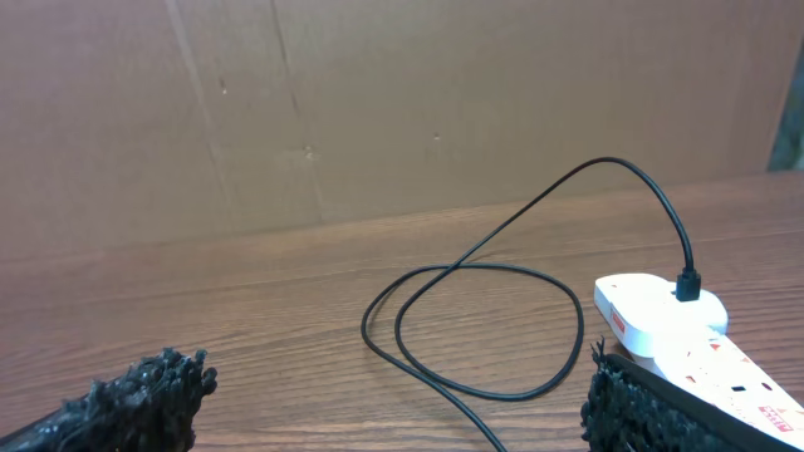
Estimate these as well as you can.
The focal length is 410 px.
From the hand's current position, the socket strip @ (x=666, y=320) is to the right.
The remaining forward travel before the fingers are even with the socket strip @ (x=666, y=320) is 6.1 inches.
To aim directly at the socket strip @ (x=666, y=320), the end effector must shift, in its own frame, down.
